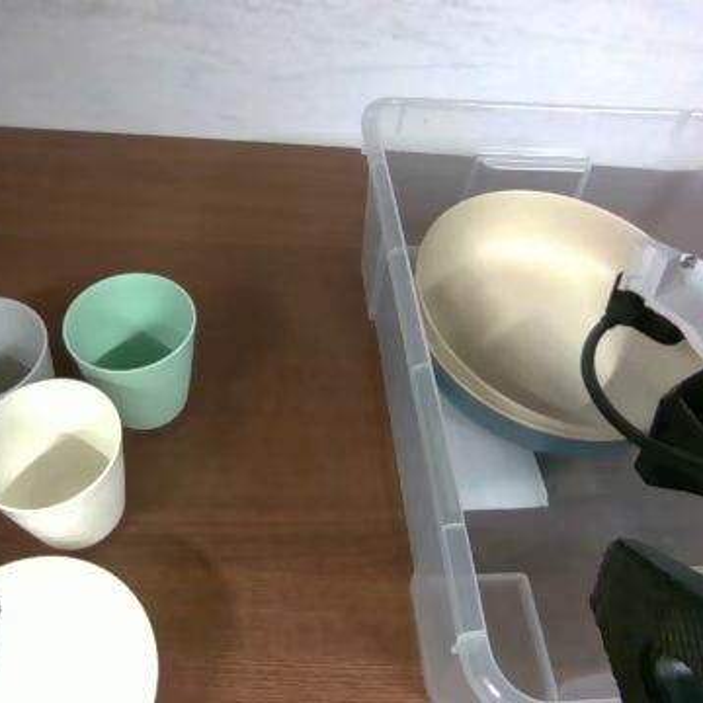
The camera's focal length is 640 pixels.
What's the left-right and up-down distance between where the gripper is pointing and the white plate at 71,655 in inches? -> It needs 4.7 inches left and 8.6 inches down.
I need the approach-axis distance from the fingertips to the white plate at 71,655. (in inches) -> That'd be 6.2 inches.
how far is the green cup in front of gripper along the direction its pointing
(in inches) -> Still 12.2 inches.
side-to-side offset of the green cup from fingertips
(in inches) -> Around 4.3 inches left.
